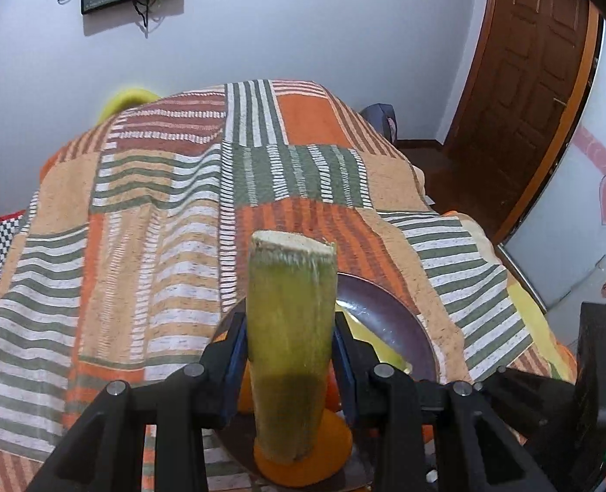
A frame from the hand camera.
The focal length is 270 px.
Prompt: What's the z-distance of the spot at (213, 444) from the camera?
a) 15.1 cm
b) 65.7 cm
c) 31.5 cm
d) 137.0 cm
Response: a)

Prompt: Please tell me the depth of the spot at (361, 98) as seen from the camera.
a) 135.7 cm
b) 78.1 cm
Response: a)

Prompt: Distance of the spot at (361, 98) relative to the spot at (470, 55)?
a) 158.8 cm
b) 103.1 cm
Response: b)

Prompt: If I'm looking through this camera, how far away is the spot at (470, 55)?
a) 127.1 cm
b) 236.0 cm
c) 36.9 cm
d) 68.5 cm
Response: a)

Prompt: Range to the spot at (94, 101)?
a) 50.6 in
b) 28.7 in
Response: b)

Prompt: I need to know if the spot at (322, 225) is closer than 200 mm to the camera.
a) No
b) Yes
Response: a)

